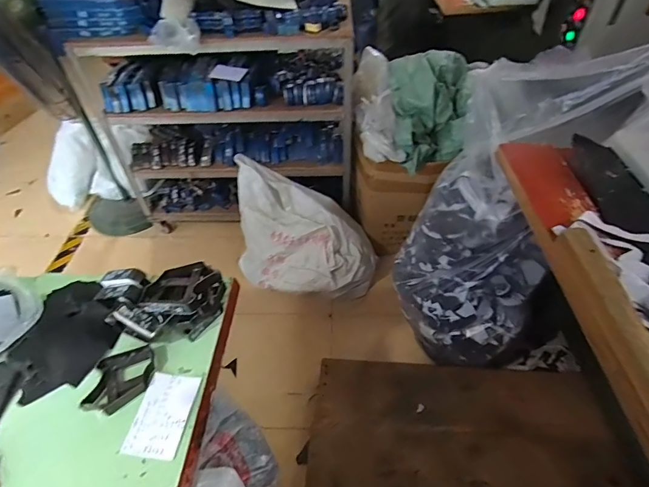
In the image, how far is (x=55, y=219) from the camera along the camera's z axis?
223.2 centimetres

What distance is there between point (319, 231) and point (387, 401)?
0.718 meters

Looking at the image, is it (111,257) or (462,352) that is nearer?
(462,352)

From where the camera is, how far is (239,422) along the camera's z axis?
876 millimetres

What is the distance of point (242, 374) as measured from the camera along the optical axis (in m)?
1.613

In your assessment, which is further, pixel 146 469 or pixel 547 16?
pixel 547 16

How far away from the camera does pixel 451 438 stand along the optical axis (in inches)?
50.32

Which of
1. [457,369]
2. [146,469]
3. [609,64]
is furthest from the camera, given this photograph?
[457,369]

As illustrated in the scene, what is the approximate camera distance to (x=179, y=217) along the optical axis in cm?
207.4

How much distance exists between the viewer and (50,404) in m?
0.764

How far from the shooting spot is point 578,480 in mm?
1125

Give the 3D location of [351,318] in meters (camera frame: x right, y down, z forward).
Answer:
(0.129, 0.355, 1.809)

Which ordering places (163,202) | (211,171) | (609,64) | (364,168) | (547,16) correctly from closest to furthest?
(609,64), (547,16), (364,168), (211,171), (163,202)

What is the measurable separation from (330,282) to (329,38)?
94.4 cm

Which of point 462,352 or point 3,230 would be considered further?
point 3,230

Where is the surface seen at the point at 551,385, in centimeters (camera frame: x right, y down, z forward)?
(80.0, 50.0, 135.1)

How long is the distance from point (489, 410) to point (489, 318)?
337mm

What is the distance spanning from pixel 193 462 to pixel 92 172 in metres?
2.025

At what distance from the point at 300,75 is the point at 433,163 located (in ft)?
2.273

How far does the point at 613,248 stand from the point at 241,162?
1.432 meters

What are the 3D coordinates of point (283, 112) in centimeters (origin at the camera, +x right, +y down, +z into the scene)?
(-17.2, -54.2, 159.4)

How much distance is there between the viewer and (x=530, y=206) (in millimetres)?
725

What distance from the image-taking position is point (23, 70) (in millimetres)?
1507
